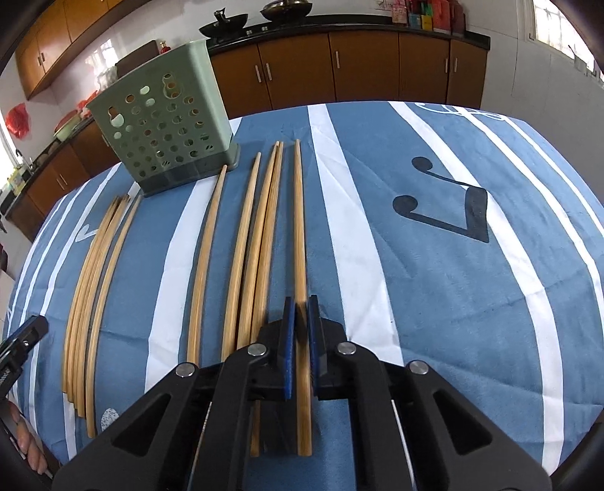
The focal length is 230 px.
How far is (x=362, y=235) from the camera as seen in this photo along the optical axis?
156 mm

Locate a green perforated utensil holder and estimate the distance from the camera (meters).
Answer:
[166, 121], 0.172 meters

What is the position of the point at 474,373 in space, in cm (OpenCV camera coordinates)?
(9.7, 7.2, 8.8)

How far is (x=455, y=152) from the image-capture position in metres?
0.209

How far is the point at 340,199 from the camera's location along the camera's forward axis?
180 mm

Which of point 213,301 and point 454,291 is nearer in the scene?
point 454,291

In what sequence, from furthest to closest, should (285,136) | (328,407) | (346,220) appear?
(285,136), (346,220), (328,407)

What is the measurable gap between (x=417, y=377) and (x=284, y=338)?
49 millimetres

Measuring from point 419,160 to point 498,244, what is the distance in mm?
114

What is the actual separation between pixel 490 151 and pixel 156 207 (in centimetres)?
40.9

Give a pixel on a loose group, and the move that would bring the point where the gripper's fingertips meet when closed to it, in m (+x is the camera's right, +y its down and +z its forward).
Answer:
(257,246), offset (-0.031, -0.036, 0.028)

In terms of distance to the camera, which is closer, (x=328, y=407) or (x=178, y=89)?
(x=328, y=407)

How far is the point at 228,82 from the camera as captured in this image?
1.016m

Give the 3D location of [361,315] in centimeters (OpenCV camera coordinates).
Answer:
(3.3, 3.9, 12.4)

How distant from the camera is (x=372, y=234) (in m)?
0.155

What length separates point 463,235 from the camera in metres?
0.143

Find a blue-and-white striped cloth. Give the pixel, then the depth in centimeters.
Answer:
[453, 295], 11.9 centimeters

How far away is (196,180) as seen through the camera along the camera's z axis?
0.233 m

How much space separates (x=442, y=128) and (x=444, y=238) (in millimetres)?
202

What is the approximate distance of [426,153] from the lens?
0.209 metres
